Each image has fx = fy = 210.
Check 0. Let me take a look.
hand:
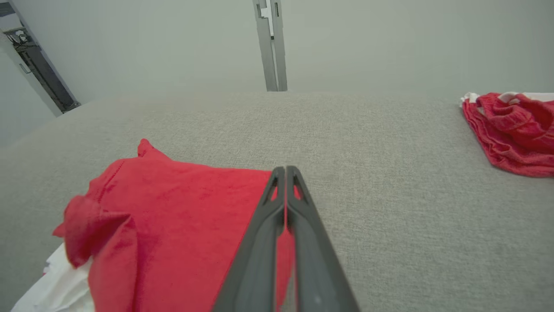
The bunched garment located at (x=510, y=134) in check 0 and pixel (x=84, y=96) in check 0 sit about 1461 millimetres from each other.
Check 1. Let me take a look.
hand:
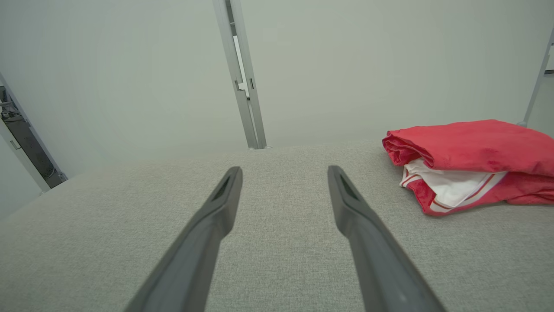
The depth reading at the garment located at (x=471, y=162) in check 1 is 248 millimetres.
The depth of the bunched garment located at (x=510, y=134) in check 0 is 224 millimetres.
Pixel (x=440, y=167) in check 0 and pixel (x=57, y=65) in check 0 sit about 1442 millimetres from each other.
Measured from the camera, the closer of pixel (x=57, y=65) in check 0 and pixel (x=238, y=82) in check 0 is pixel (x=238, y=82) in check 0.
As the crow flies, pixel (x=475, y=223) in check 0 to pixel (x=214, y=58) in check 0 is 807 millimetres.
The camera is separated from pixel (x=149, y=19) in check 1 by 706 millimetres.
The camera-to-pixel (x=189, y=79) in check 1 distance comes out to 786 millimetres.
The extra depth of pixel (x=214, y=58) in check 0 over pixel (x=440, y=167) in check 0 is 530 millimetres.
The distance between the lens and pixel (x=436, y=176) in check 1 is 271 millimetres.
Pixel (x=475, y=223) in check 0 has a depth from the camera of 177 millimetres.
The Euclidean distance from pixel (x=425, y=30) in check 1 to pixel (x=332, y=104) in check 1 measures 355 millimetres.
